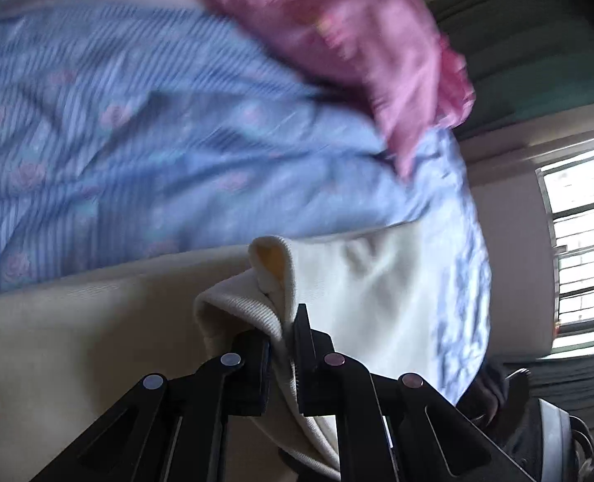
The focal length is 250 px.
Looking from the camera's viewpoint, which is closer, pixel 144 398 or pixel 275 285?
pixel 144 398

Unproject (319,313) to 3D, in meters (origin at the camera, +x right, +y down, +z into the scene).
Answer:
(0.016, 0.052, 0.178)

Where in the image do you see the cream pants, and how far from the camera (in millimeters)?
(367, 296), 210 millimeters

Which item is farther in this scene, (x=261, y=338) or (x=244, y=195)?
(x=244, y=195)

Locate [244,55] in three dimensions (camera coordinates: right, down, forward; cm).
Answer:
(-4.6, -17.5, 18.8)

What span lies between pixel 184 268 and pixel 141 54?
16.6 cm

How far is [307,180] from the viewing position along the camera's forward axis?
227 mm

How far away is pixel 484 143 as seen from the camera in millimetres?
1153

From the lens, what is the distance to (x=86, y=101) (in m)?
0.101

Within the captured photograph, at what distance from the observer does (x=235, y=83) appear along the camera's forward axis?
0.177 metres

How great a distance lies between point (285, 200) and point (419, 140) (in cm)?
26.8

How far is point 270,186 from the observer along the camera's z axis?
19.9 centimetres

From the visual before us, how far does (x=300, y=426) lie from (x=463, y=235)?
0.649 meters

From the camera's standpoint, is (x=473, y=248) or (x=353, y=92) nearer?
(x=353, y=92)

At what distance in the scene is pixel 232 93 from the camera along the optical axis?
0.170 meters

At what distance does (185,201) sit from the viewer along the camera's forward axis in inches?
6.08

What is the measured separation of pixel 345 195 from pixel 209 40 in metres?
0.205

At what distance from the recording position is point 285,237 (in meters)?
0.202
